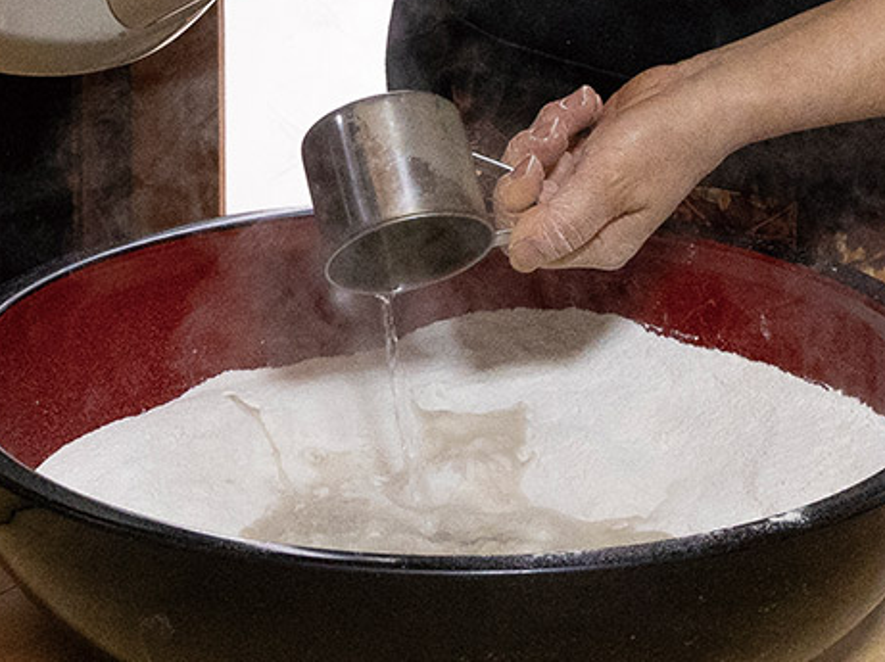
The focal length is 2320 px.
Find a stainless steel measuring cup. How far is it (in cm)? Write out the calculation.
Position in the image: (396, 192)
Edge pixels: (369, 96), (423, 284)
Size in the image = √((423 − 369)² + (284 − 96)²) = 196 px
Real size ≈ 9.3 cm
Depth = focal length × real size ÷ size in the image = 2320 × 9.3 ÷ 196 = 110.1 cm
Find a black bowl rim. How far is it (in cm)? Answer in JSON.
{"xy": [622, 555], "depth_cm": 89.7}
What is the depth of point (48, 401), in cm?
116.2
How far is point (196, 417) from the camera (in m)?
1.178
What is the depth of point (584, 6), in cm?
135.7
